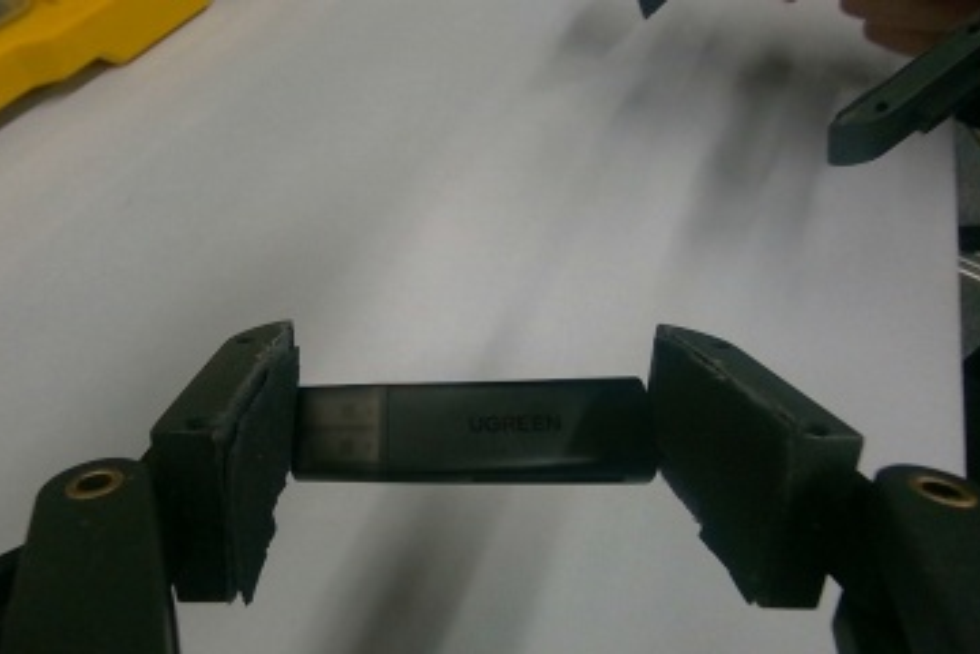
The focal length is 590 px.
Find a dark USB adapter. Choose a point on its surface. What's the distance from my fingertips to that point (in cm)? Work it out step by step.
Where the fingertips would meet: at (472, 366), depth ≈ 11.4 cm
Dark USB adapter: at (472, 431), depth ≈ 8.9 cm
Forward = object depth - fingertip depth = 8.9 - 11.4 = -2.5 cm
Right of the fingertips ≈ -0.2 cm
Down from the fingertips ≈ 0.8 cm
Total distance = sqrt(forward^2 + right^2 + down^2) = sqrt((-2.5)^2 + (-0.2)^2 + 0.8^2) = 2.6 cm
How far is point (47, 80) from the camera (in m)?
0.193
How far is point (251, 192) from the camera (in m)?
0.196
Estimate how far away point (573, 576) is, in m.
0.145
